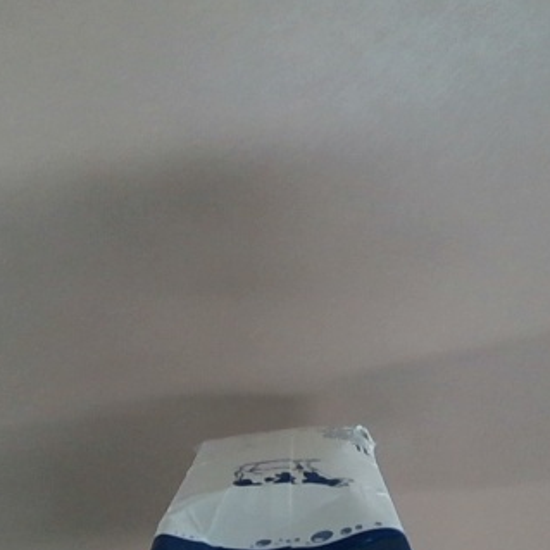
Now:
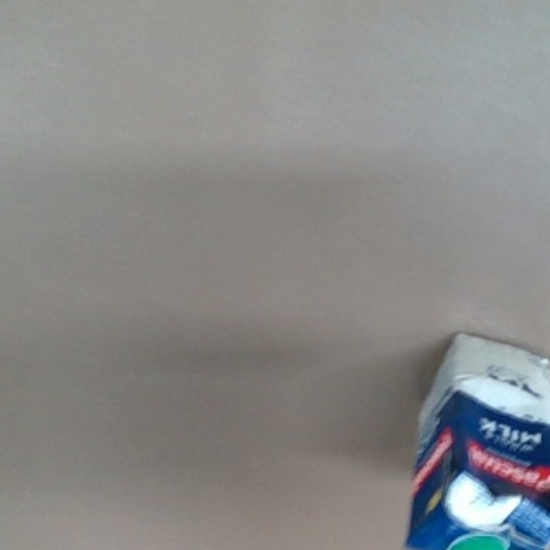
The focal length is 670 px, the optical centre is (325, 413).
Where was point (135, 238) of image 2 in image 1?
out of view
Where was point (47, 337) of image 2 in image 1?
out of view
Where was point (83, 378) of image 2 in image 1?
out of view
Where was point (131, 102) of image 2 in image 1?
out of view
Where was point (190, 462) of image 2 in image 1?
out of view
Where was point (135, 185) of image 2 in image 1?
out of view
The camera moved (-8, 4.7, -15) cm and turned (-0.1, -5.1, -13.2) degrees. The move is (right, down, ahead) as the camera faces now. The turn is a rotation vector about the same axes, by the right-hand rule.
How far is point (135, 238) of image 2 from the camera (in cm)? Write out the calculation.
In image 1: out of view, so can't triangulate
Depth by eye ≈ 51.3 cm
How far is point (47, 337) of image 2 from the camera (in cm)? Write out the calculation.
In image 1: out of view, so can't triangulate
Depth by eye ≈ 55.6 cm
